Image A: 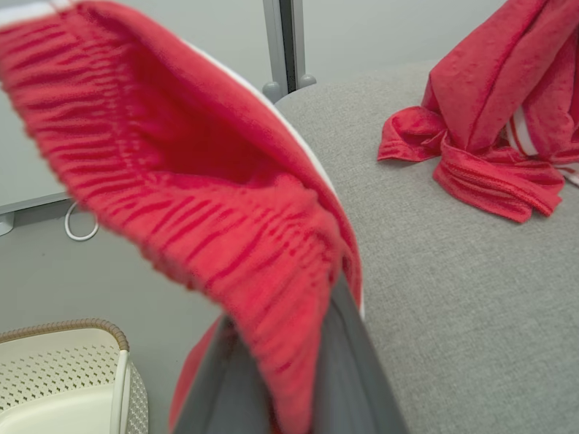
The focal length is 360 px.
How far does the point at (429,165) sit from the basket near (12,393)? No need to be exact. 63 cm
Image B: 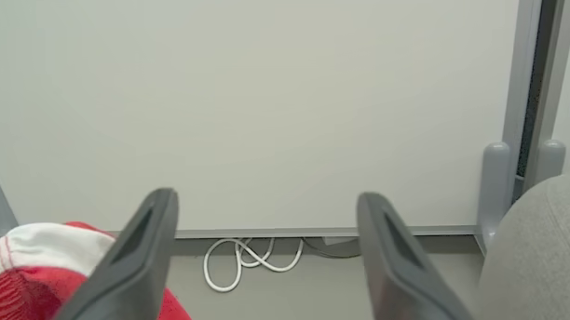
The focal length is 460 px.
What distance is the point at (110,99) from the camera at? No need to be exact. 78 cm
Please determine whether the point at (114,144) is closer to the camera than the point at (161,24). no
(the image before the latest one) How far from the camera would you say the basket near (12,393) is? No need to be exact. 51 cm
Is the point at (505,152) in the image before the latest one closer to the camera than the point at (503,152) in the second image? yes
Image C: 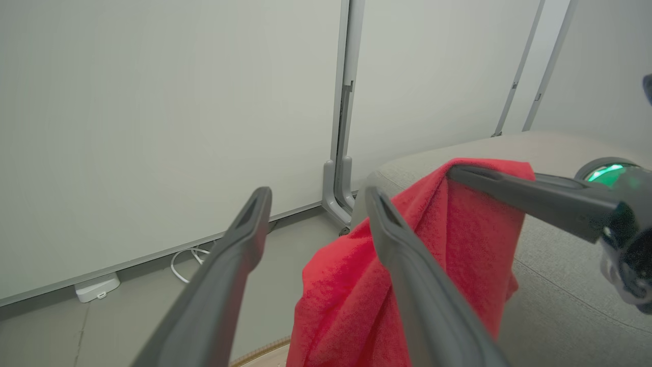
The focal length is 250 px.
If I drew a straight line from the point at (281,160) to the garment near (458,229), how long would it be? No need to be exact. 65 cm
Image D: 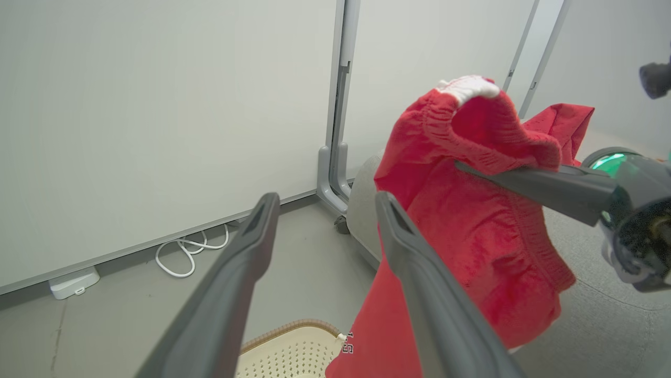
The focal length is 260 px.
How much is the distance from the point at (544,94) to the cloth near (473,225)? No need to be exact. 148 cm
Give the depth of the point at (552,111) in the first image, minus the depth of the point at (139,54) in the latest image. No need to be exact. -25 cm
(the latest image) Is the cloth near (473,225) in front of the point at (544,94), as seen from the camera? yes
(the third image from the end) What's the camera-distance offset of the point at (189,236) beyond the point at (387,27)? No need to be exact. 23 cm
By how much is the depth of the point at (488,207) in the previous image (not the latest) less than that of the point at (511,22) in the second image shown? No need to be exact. 50 cm
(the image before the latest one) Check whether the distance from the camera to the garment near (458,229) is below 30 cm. yes
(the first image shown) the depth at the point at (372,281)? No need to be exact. 24 cm
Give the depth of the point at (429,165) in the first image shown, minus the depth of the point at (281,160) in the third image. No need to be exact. -46 cm
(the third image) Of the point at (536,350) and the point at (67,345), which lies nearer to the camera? the point at (536,350)
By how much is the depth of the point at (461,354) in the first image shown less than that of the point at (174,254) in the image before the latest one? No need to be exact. 57 cm
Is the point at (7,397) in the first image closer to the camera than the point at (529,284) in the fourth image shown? no
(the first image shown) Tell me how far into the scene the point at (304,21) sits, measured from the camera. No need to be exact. 68 cm
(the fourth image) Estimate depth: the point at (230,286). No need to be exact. 7 cm
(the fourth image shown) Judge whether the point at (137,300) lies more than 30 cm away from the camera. yes
